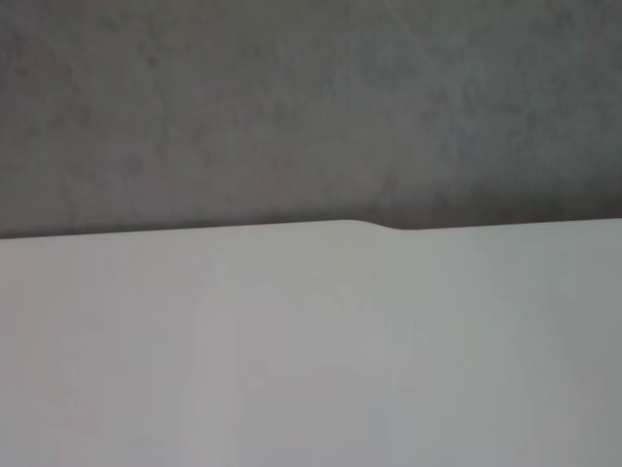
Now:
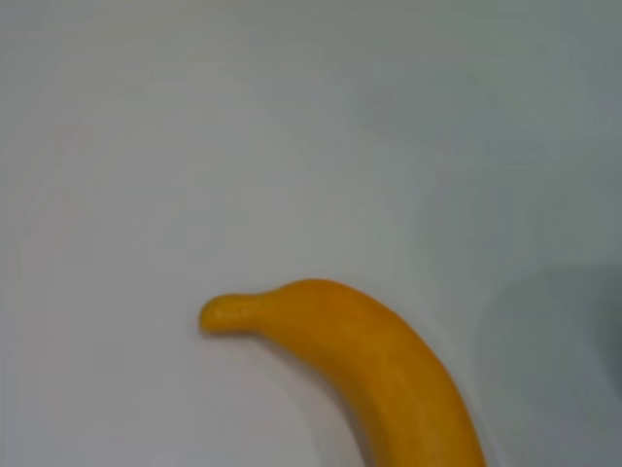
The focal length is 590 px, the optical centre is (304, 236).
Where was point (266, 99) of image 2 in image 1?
[551, 343]
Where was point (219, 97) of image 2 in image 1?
[507, 339]
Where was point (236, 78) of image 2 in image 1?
[519, 322]
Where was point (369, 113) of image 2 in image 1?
out of view
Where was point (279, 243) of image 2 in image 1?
out of view
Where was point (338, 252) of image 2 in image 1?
out of view
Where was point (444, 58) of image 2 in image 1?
out of view
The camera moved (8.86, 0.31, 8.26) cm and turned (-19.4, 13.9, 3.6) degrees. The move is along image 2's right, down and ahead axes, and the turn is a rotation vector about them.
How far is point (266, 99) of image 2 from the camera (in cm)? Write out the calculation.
Match in image 1: (551, 343)
Lens distortion: small
With the camera's turn undone = (551, 343) rotated by (19.4, -13.9, -3.6) degrees = (394, 130)
Shift in x = 394 - 266 = 128 px
Pixels from centre = 394 - 304 = 90 px
Depth = (focal length × move right - pixels from centre × move ahead) / shift = (590 × 8.86 - 90 × 8.26) / 128 = (5227.4 - 743.4) / 128 = 4484 / 128 = 35.0 cm
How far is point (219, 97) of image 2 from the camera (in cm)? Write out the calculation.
Match in image 1: (507, 339)
Lens distortion: small
With the camera's turn undone = (507, 339) rotated by (19.4, -13.9, -3.6) degrees = (355, 128)
Shift in x = 355 - 219 = 136 px
Pixels from centre = 355 - 304 = 51 px
Depth = (focal length × move right - pixels from centre × move ahead) / shift = (590 × 8.86 - 51 × 8.26) / 136 = (5227.4 - 421.26) / 136 = 4806.14 / 136 = 35.3 cm
